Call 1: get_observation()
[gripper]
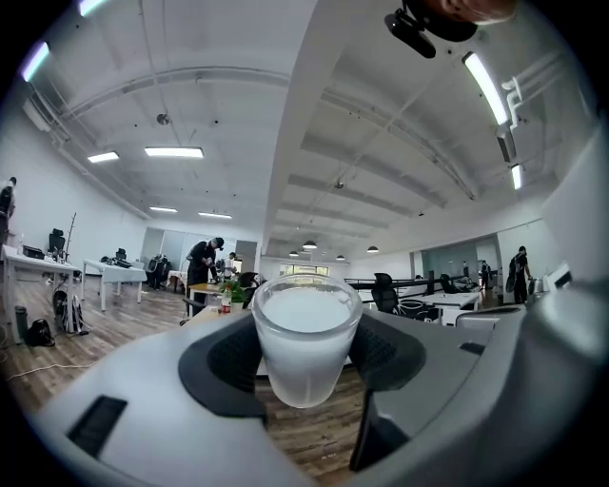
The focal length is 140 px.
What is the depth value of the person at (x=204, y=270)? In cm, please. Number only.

252

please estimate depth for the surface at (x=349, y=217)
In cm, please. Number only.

602

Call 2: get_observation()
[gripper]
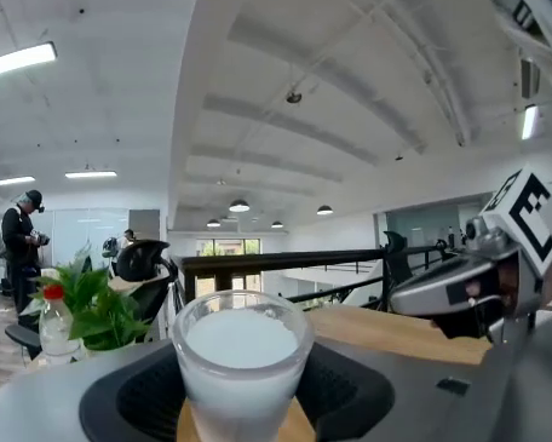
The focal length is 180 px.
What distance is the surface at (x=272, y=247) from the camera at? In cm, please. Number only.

823

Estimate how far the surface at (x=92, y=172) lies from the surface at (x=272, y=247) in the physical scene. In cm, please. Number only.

705

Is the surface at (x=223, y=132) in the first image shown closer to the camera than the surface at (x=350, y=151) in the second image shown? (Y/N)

Y

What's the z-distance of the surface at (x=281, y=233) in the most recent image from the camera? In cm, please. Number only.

855

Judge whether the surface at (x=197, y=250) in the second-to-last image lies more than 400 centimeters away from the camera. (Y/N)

N

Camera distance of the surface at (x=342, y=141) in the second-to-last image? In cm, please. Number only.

251

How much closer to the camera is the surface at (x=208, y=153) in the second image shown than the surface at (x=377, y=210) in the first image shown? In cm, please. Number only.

99

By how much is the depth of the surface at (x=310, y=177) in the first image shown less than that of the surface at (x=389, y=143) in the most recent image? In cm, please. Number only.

84

